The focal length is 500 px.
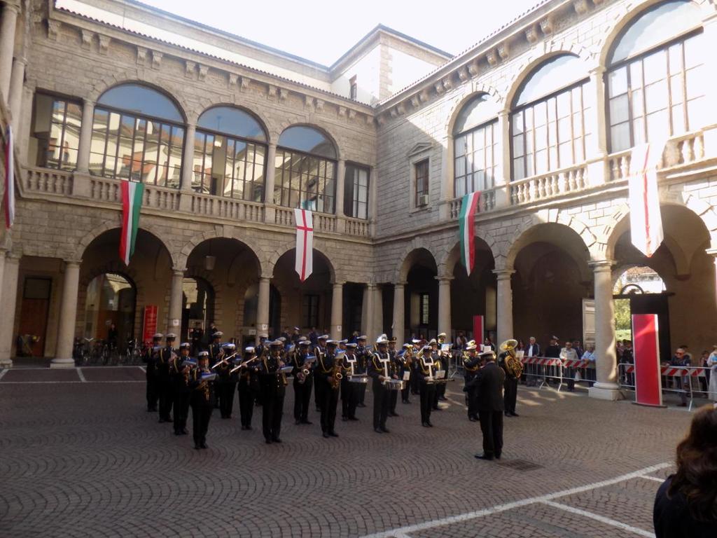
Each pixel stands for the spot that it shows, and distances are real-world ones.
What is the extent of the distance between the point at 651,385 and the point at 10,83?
65.2 feet

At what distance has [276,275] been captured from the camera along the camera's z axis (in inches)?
1000

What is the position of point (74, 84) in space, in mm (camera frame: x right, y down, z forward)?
(-9834, -6390, 17281)

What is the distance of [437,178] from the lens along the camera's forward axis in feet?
65.9

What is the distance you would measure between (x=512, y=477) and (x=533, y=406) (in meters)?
6.11

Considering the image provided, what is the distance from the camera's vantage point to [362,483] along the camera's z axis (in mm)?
6090

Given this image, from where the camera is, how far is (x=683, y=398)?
12.4 metres

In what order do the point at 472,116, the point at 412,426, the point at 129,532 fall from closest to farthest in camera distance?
the point at 129,532 < the point at 412,426 < the point at 472,116

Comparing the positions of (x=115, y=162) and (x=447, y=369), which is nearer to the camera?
(x=447, y=369)

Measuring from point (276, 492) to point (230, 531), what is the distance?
1.10 meters

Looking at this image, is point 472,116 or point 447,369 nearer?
point 447,369

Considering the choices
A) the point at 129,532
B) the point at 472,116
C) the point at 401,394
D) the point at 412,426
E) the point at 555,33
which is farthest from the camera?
the point at 472,116

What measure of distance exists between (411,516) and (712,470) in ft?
12.4

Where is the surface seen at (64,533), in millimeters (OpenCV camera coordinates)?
(-2632, 2363, 4461)

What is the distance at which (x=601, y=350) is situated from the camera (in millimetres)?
13602

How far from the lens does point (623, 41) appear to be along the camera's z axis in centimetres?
1418

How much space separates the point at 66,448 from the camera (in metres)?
7.18

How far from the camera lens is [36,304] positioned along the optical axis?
2017 centimetres

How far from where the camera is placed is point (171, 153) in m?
19.4

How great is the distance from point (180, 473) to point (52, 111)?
1604cm

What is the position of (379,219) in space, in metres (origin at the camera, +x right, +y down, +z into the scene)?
(0.97, -2.31, 23.36)

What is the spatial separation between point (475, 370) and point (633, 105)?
8892 millimetres

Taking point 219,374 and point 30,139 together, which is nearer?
point 219,374
